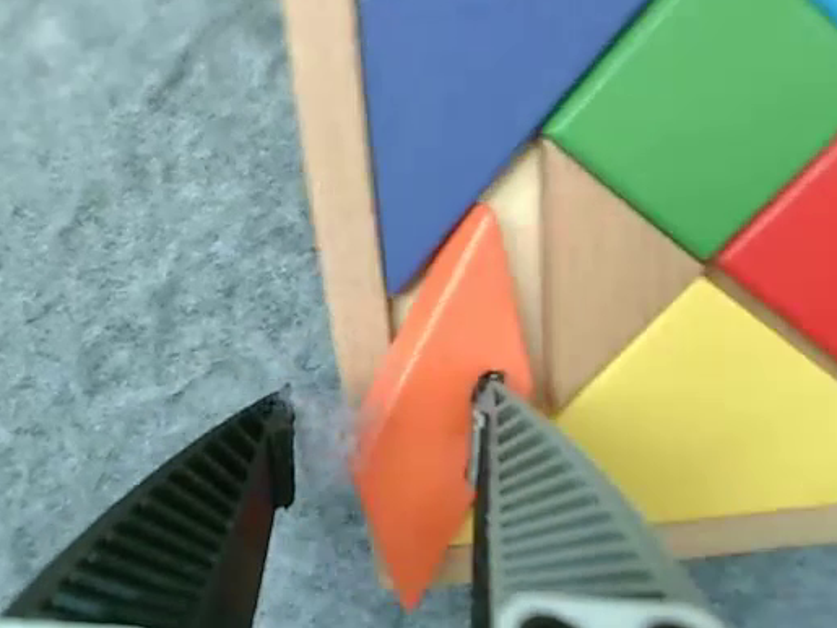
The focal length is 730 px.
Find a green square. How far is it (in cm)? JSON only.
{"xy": [707, 91], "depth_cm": 10.5}
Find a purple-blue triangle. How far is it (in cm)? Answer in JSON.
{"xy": [483, 69], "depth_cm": 10.8}
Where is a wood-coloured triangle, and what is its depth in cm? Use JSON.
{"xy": [610, 277], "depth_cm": 11.9}
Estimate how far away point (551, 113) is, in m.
0.111
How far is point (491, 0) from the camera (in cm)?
10.4
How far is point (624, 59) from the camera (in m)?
0.104
